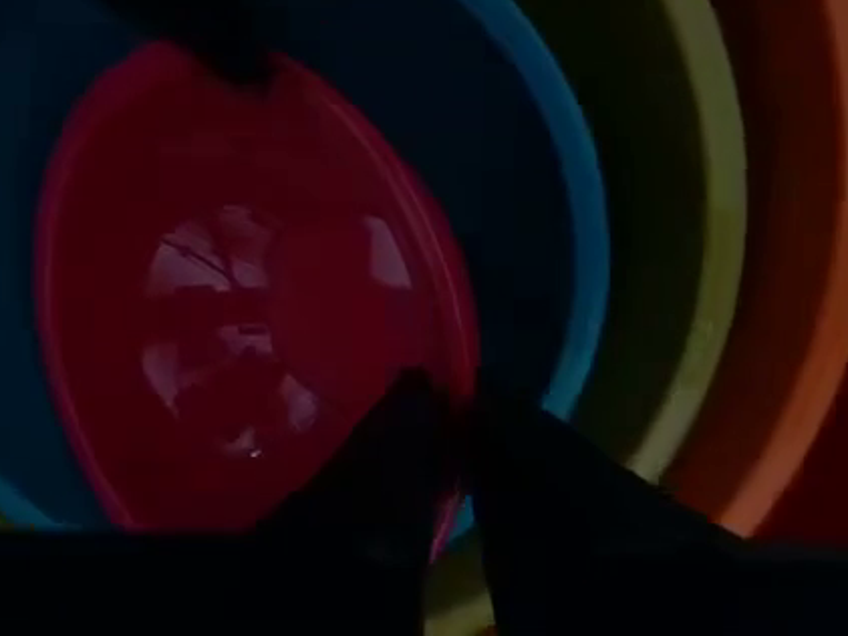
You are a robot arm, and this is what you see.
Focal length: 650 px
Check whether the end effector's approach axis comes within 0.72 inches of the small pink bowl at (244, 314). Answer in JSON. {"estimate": false}
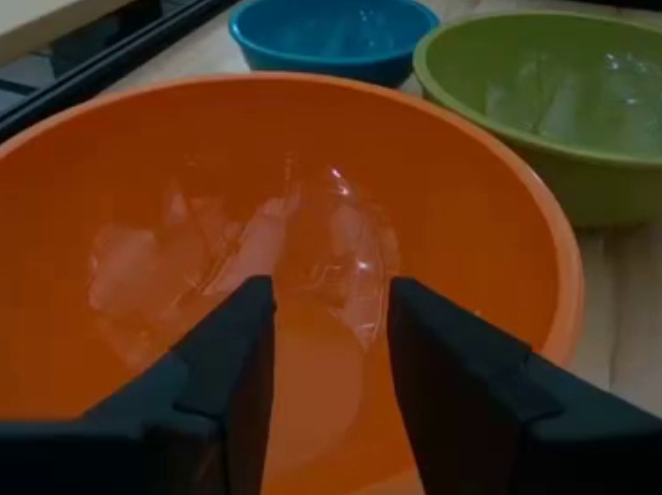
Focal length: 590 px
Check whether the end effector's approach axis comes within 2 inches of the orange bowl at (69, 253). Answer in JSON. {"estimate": false}
